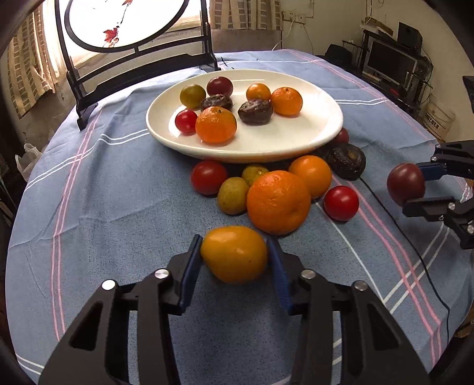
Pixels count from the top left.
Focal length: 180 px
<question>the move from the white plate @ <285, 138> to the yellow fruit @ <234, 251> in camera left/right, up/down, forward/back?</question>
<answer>Left by 5.7 cm / down by 9.4 cm / back by 9.7 cm.</answer>
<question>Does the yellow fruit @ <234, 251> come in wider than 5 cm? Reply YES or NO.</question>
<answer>NO.</answer>
